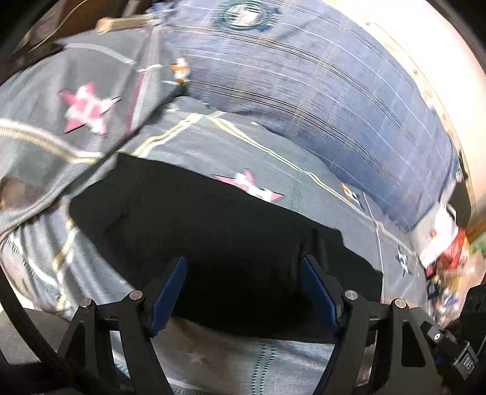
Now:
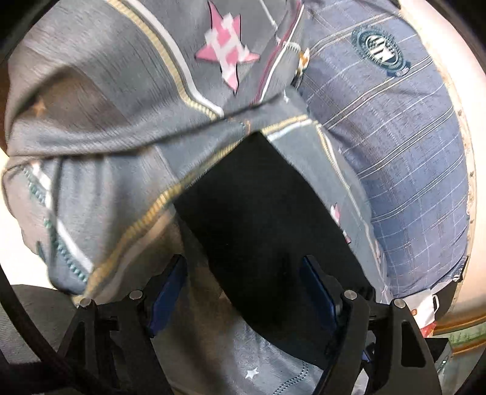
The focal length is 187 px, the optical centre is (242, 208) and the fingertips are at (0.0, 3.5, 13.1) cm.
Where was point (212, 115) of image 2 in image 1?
[92, 160]
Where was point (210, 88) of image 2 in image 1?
[86, 143]
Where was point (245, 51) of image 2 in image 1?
[105, 101]
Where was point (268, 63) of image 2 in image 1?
[133, 96]
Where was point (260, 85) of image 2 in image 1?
[128, 117]
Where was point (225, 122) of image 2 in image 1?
[108, 158]
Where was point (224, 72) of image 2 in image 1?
[91, 128]
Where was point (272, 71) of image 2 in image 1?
[141, 99]
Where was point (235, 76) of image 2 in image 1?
[104, 124]
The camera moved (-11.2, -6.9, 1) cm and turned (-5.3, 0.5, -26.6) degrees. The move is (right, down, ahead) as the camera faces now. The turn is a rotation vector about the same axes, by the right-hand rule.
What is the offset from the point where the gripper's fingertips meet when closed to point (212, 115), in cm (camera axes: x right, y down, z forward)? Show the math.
Same point in image 1: (92, 160)
Lens distortion: too large to triangulate
Estimated depth ≈ 15.3 cm
Right of the camera ≈ -2.7 cm
Down from the camera ≈ -8.4 cm
From the fingertips = (right, down, depth) − fingertips = (-2.7, -8.4, 15.3) − (0.0, 3.5, 13.1) = (-2.7, -11.9, 2.2) cm
Would closing now pinch that exact spot? no
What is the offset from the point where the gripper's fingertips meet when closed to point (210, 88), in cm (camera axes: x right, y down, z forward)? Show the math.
Same point in image 1: (86, 143)
Lens distortion: too large to triangulate
Estimated depth ≈ 14.3 cm
Right of the camera ≈ -2.8 cm
Down from the camera ≈ -10.9 cm
From the fingertips = (right, down, depth) − fingertips = (-2.8, -10.9, 14.3) − (0.0, 3.5, 13.1) = (-2.8, -14.4, 1.2) cm
Would closing now pinch that exact spot? no
